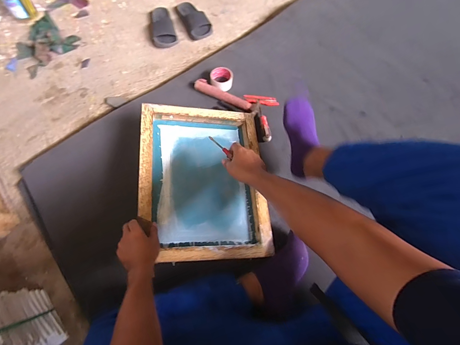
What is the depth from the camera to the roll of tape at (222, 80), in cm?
100.9
